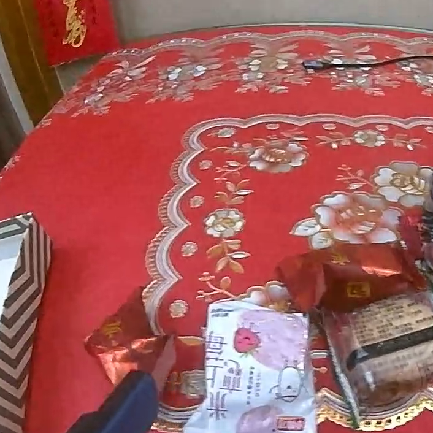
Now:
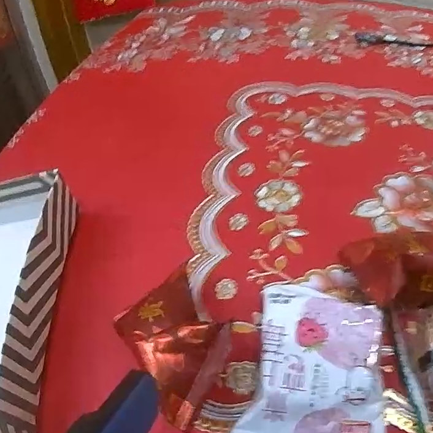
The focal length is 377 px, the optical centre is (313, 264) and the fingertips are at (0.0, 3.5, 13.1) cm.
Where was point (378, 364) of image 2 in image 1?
[308, 364]
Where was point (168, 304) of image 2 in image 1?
[125, 322]
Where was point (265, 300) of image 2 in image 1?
[209, 315]
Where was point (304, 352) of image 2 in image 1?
[241, 357]
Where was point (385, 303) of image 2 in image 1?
[311, 310]
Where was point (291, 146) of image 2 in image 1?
[237, 176]
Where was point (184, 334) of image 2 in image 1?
[137, 346]
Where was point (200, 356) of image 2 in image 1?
[151, 364]
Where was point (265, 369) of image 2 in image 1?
[208, 374]
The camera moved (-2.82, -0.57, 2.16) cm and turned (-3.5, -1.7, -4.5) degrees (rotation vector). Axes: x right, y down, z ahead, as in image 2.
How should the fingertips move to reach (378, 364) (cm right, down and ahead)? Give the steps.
Match in image 1: (308, 364)
Lens distortion: small
Without the rotation = (308, 364) rotated by (3.5, 1.7, 4.5) degrees = (312, 339)
Disparity in x = 312 - 378 = -66 px
Pixels from centre = 312 - 313 = -1 px
Depth = (focal length · move right - pixels from centre · move ahead) / disparity = (377 · (-2.82) - (-1) · 2.16) / (-66) = (-1063.14 - (-2.16)) / (-66) = -1060.98 / (-66) = 16.1 cm
Right of the camera ≈ 2.9 cm
Down from the camera ≈ 4.4 cm
Offset = (right, down, depth) - fingertips = (2.9, 4.4, 16.1) - (0.0, 3.5, 13.1) = (2.9, 0.9, 3.0) cm
If I closed now, would that point be between the fingertips? no
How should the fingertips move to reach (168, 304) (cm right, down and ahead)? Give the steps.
Match in image 1: (125, 322)
Lens distortion: too large to triangulate
Depth by eye ≈ 15.0 cm
Right of the camera ≈ -6.1 cm
Down from the camera ≈ 1.7 cm
Offset = (right, down, depth) - fingertips = (-6.1, 1.7, 15.0) - (0.0, 3.5, 13.1) = (-6.1, -1.8, 1.9) cm
If I closed now, would that point be between the fingertips? no
